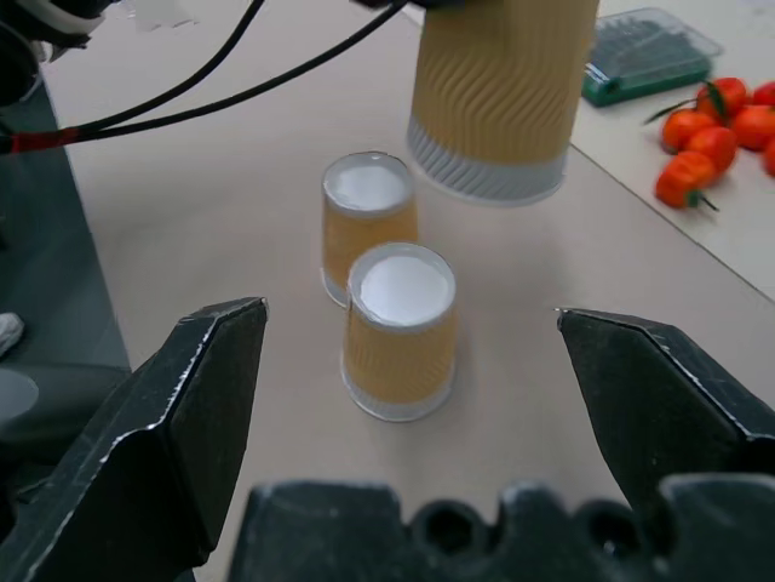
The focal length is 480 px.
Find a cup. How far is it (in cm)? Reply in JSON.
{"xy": [402, 318], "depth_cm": 20.1}
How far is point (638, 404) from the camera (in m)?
0.075
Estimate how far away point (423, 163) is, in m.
0.213
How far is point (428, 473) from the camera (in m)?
0.244
